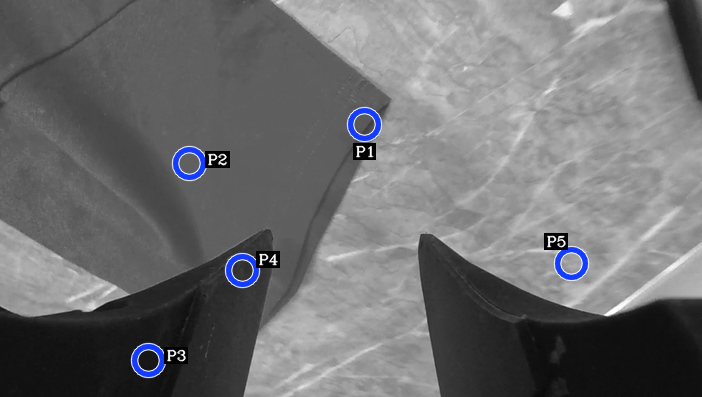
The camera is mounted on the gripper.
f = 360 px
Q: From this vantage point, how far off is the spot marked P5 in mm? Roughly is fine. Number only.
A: 238
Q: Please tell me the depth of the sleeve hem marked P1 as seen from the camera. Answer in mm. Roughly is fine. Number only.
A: 183
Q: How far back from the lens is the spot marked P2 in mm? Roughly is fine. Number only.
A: 177
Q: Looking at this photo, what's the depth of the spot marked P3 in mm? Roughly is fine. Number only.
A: 63
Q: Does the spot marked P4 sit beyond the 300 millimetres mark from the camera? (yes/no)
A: no
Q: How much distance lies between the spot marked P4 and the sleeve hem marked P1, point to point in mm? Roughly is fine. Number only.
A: 101
